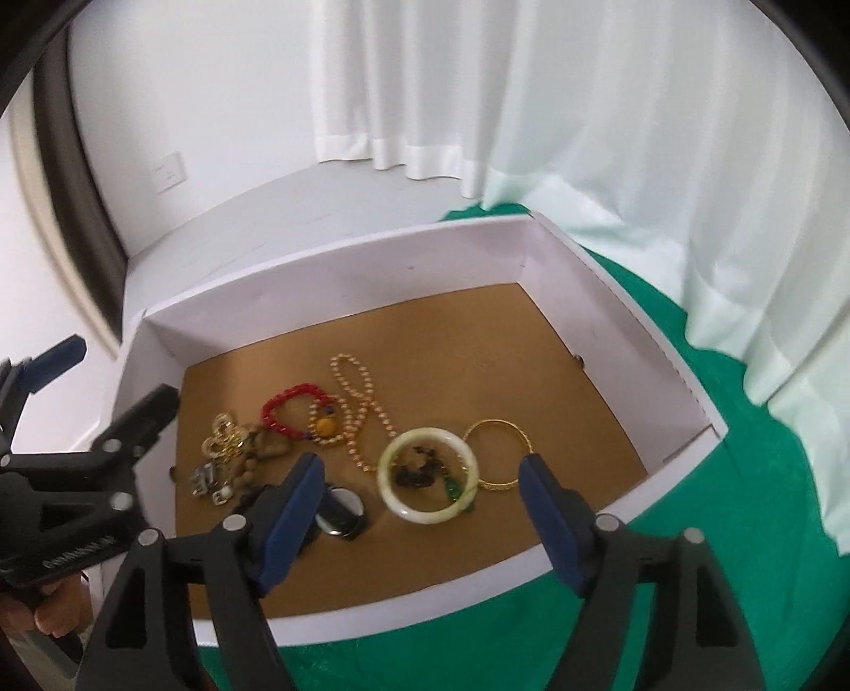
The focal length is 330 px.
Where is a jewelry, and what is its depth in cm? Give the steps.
Location: (420, 435)
Opposite edges: (377, 478), (478, 473)
Span in pixels = √((478 − 377)² + (478 − 473)²) = 101 px
True span ≈ 7.9 cm
Distance from the camera = focal length × true span ÷ span in pixels = 330 × 7.9 ÷ 101 = 25.8 cm
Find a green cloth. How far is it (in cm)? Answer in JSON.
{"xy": [509, 634], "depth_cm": 17.9}
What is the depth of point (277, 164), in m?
0.736
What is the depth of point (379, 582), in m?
0.203
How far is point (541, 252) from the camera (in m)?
0.346
